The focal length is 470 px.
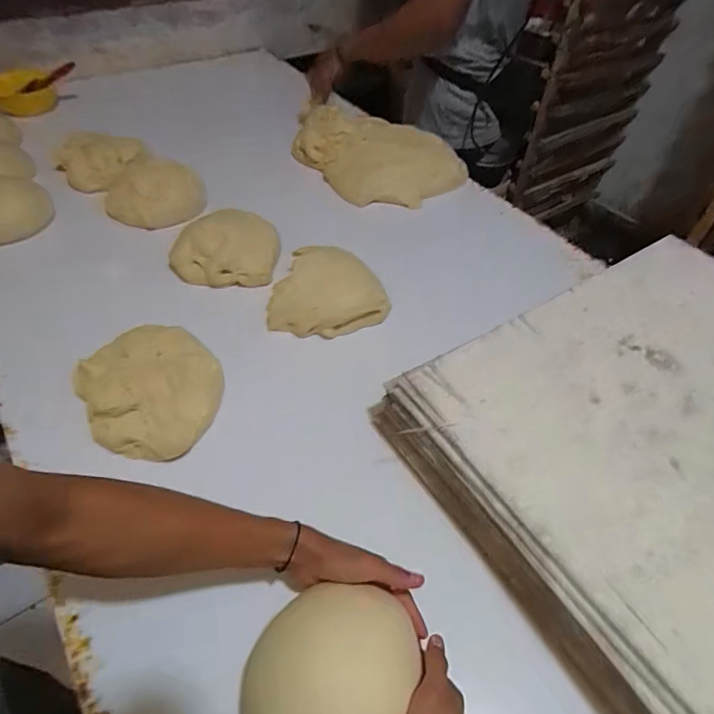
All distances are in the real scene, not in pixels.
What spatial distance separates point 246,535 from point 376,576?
0.411 feet

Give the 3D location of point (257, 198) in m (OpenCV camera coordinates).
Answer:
(-0.365, -0.583, 1.740)

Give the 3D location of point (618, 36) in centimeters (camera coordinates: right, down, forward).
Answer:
(100.7, -123.2, 182.2)

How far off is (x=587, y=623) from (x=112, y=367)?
0.61m

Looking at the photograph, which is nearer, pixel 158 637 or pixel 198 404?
pixel 158 637

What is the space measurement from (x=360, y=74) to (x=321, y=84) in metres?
0.11

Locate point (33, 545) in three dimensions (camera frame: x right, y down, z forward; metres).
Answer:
(-0.222, 0.129, 0.326)

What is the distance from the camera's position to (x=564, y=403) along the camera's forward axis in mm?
558

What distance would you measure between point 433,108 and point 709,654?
1.17 metres

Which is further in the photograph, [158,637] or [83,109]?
[83,109]

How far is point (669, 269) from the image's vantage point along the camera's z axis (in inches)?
27.92

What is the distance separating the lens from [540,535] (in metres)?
0.46

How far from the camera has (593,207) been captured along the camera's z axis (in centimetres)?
234.5

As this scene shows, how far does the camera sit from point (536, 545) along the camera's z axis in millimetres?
456

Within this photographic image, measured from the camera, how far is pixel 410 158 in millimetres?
1061

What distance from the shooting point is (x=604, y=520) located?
466 millimetres

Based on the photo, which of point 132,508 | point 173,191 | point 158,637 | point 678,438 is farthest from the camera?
point 173,191

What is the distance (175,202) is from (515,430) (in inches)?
30.04

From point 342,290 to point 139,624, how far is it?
49.8 cm

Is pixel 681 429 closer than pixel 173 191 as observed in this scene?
Yes

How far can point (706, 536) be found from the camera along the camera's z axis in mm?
461

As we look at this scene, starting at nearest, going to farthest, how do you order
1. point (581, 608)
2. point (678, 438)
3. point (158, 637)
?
point (581, 608) < point (158, 637) < point (678, 438)

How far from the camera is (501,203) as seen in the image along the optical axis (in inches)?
39.84
